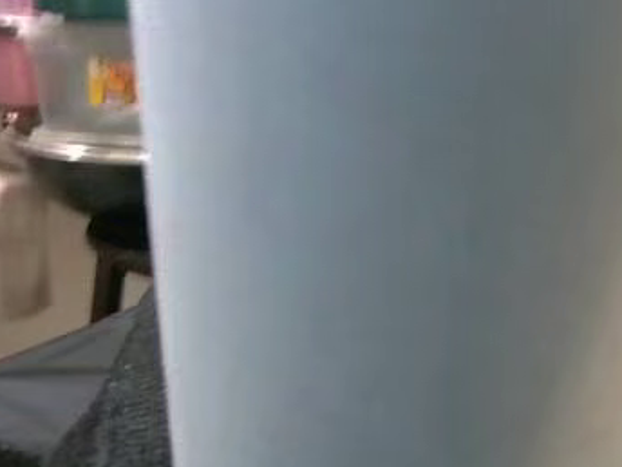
What's the depth to the point at column 47, row 180? [centimetres] A rough figure will do.
=> 88 centimeters
What's the depth to the point at column 548, row 111? [centimetres] A rough figure will do.
=> 5 centimeters
What's the depth to the point at column 319, row 257? [centimetres] A rough figure will do.
=> 5 centimeters
What's the depth to the point at column 214, row 239? [centimetres] A rough figure will do.
=> 6 centimeters
